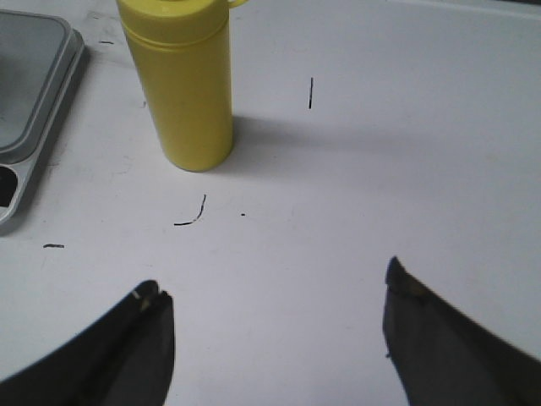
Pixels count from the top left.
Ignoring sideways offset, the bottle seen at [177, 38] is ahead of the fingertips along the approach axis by 15 cm.
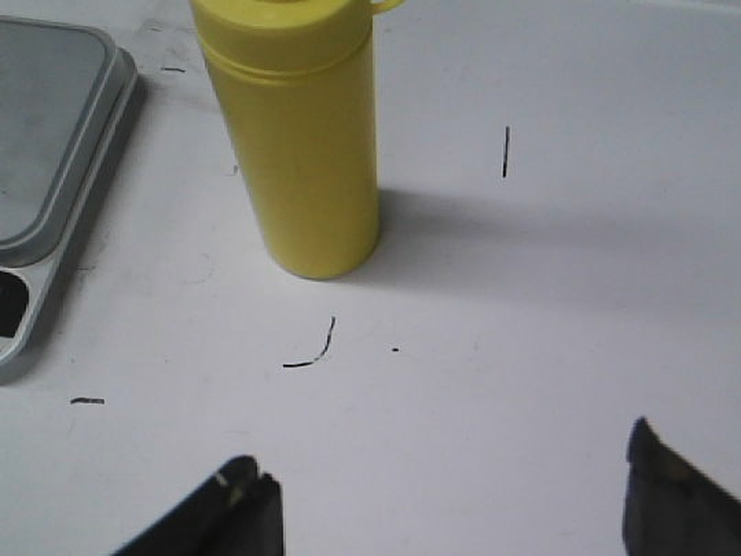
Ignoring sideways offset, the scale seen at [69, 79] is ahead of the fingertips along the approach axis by 28 cm.
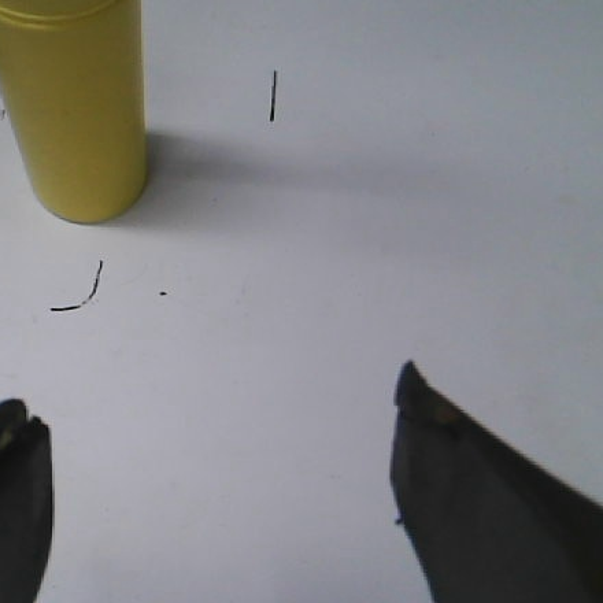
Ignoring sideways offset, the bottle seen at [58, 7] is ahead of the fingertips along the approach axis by 14 cm.
